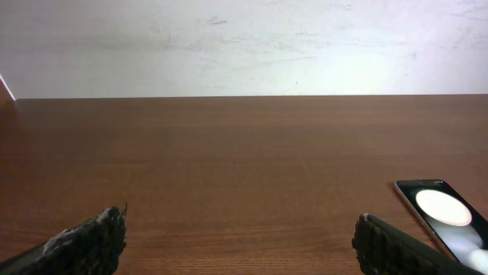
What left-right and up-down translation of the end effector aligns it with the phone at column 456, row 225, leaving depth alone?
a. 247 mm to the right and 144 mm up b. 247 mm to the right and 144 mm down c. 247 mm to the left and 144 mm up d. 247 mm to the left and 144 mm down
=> b. 247 mm to the right and 144 mm down
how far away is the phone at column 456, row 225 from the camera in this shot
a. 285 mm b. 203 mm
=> a. 285 mm
